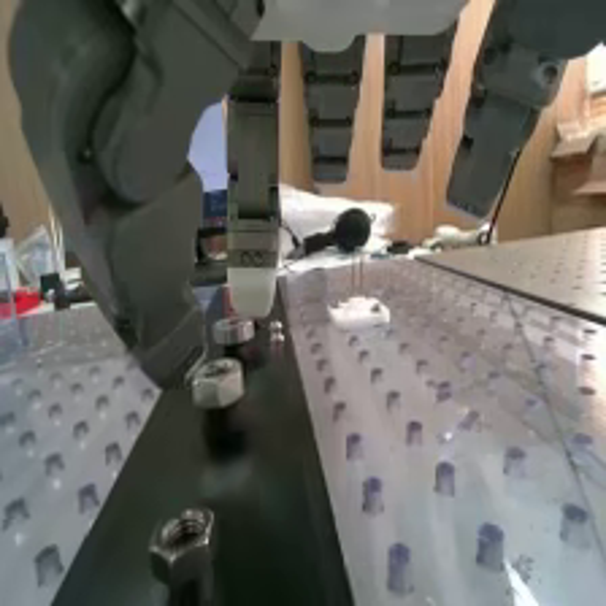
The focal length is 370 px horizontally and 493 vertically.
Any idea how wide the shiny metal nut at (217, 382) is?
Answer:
1.8 cm
